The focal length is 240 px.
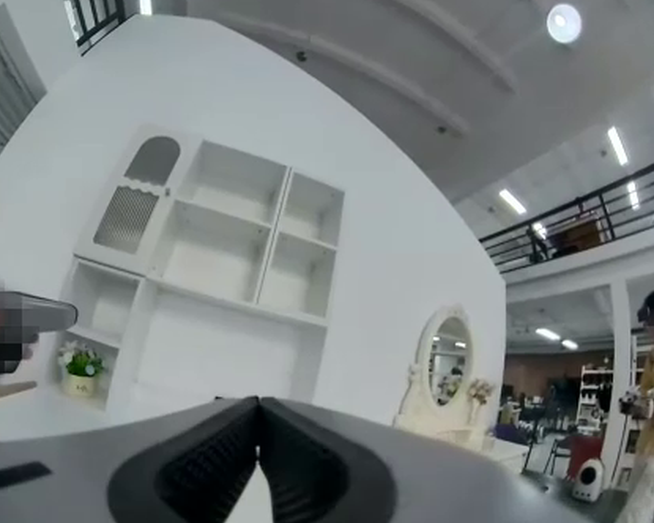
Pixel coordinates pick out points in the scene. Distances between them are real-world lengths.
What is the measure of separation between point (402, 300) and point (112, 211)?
1.50 meters

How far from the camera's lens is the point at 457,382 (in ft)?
5.03

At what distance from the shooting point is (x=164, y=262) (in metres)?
0.81

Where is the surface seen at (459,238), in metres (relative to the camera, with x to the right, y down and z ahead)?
(1.063, -0.189, 1.888)

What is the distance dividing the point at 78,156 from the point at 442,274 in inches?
91.77

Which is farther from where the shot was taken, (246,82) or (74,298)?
(246,82)

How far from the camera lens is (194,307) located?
0.89 metres

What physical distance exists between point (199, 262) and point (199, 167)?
1.455 feet

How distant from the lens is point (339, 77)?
4.09 meters

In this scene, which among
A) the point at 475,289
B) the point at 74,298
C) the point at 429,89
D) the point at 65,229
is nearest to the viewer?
the point at 74,298

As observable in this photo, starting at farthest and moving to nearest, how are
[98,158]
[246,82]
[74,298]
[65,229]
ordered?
[246,82], [98,158], [65,229], [74,298]

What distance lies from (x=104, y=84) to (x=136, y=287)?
143.1 centimetres

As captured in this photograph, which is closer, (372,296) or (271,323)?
(271,323)

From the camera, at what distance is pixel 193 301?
893 mm

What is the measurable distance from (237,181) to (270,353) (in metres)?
0.85

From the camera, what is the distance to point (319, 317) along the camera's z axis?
885 mm

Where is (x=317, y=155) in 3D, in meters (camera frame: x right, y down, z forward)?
(-0.038, -0.651, 1.419)

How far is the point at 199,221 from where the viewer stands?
2.958ft

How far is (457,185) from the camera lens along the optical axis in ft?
16.93

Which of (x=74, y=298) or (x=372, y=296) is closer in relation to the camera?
(x=74, y=298)

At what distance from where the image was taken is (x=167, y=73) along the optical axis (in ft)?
3.69

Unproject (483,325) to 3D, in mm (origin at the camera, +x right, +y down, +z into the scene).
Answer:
(1255, 472, 1783)

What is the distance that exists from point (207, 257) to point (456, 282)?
5.477 ft
